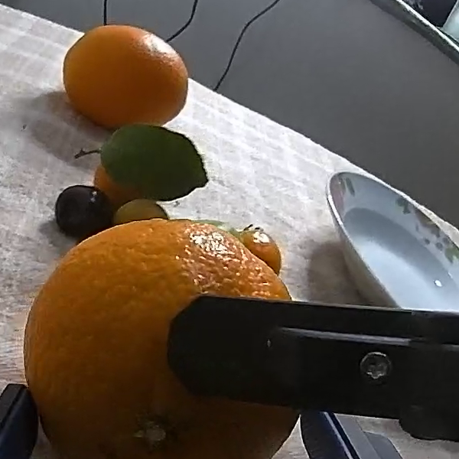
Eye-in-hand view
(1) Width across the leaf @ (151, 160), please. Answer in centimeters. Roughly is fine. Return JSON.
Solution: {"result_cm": 3}
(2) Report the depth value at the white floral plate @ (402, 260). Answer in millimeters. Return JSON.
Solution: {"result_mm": 328}
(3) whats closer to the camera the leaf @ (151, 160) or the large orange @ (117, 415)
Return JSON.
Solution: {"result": "large orange"}
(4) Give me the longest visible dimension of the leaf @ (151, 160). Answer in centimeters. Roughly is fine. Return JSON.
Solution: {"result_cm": 5}
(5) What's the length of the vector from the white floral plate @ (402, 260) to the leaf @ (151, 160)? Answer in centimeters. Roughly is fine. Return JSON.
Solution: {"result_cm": 23}
